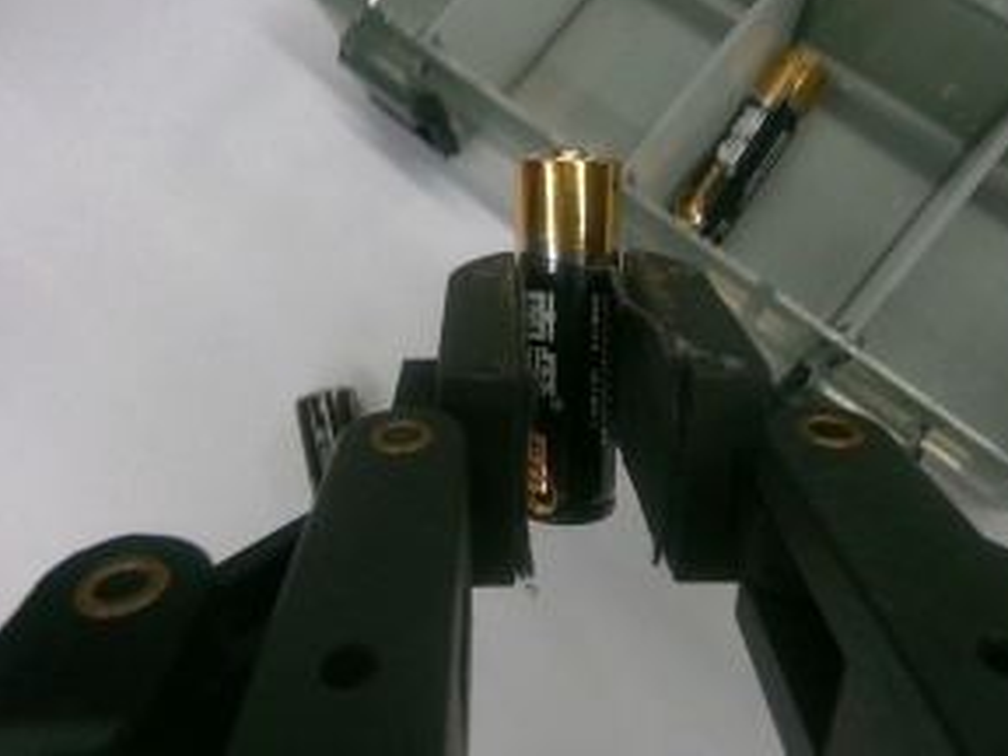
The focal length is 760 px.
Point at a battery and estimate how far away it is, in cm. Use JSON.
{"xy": [568, 187], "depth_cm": 9.1}
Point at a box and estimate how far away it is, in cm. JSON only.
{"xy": [981, 267], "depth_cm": 16.4}
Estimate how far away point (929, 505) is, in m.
0.06
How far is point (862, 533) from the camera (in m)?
0.06
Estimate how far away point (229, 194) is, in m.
0.20
